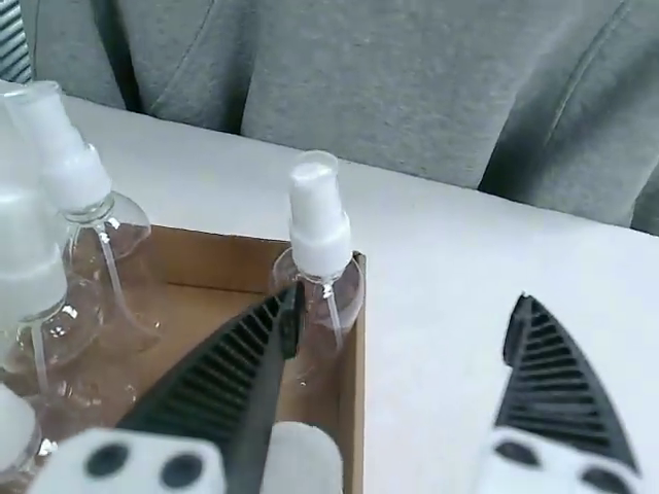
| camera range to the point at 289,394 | 10.4 in. |
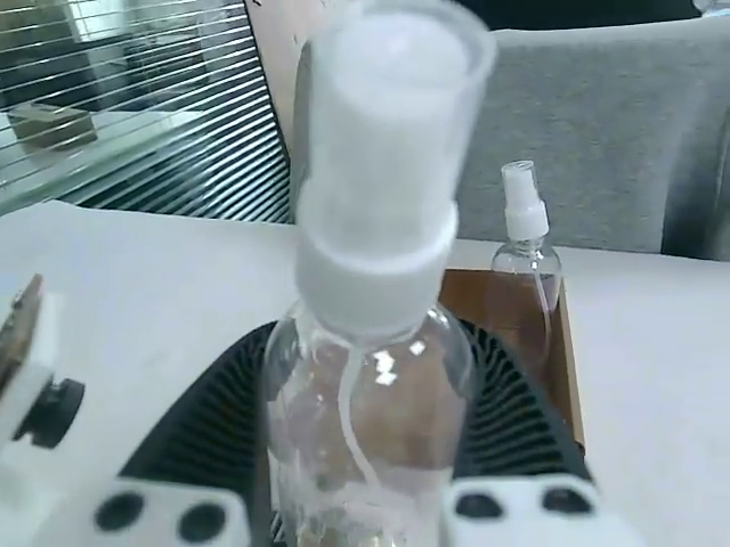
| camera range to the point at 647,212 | 16.6 in. |
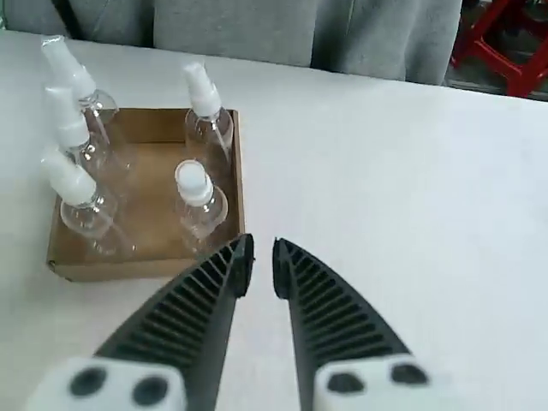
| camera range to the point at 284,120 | 18.8 in. |
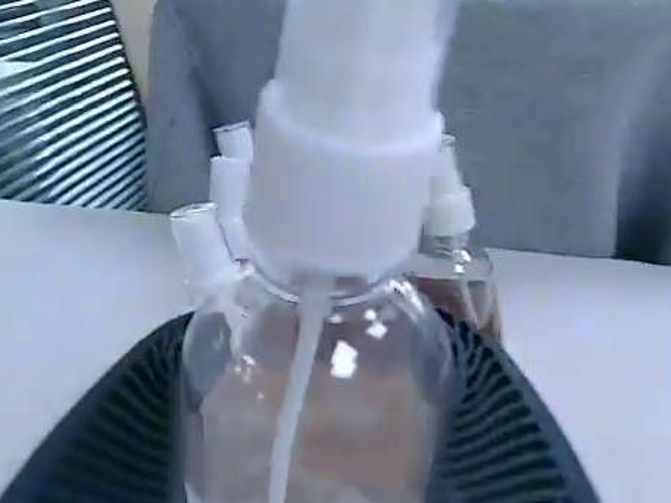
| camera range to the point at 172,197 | 22.3 in. |
